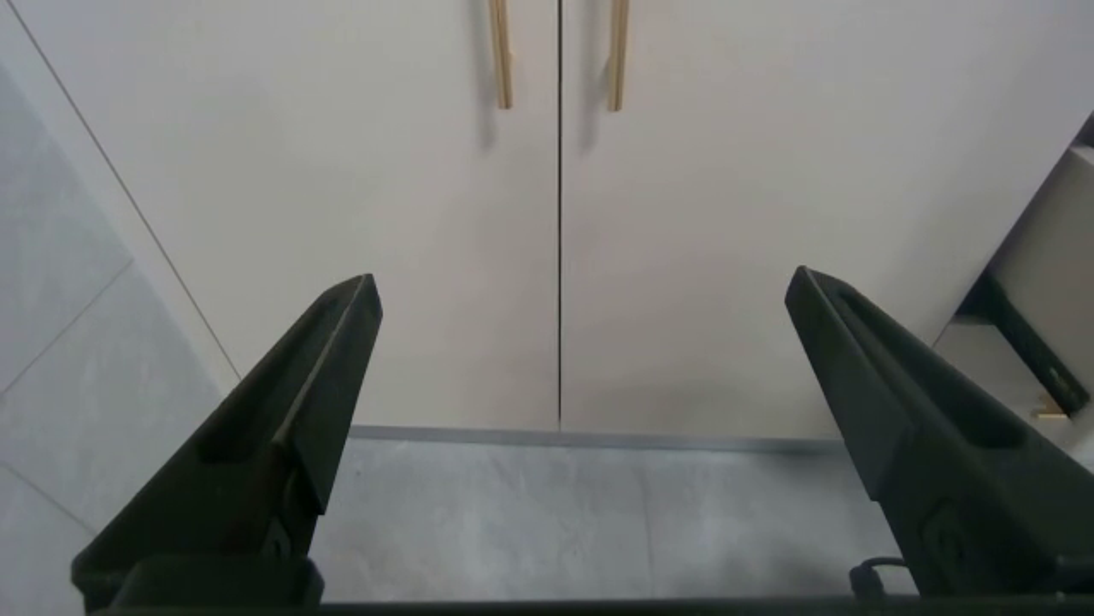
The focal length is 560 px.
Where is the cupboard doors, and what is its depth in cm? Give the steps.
Pixel: (718, 206)
Endpoints: (563, 219), (1016, 219)
Span in the image = 1016 - 563 = 453 px
True span ≈ 40.0 cm
Depth = focal length × true span / span in the image = 560 × 40.0 / 453 = 49.4 cm
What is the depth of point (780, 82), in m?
0.411
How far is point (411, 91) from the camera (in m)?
0.426
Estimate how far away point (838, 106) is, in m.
0.422
